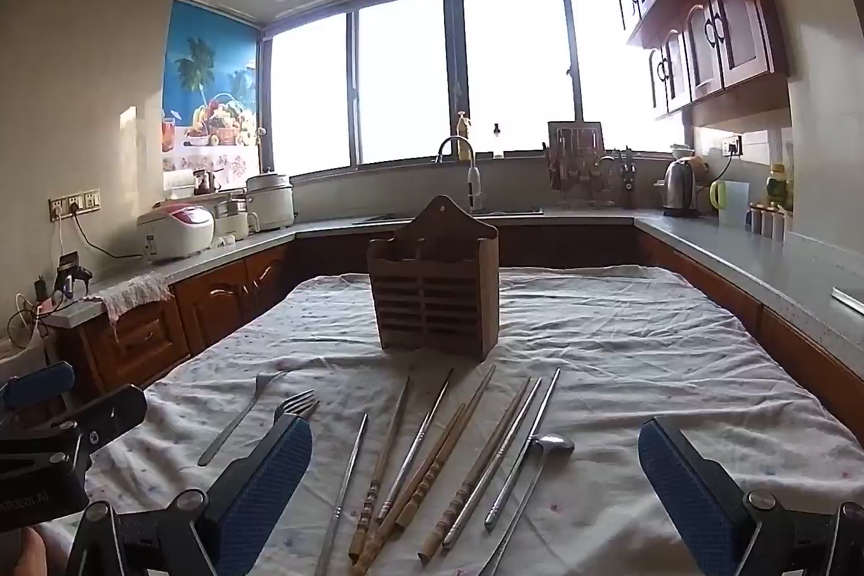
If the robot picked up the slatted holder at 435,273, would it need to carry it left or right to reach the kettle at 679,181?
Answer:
right
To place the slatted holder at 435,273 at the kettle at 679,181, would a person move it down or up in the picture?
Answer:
up
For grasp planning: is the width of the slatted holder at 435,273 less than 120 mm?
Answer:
No
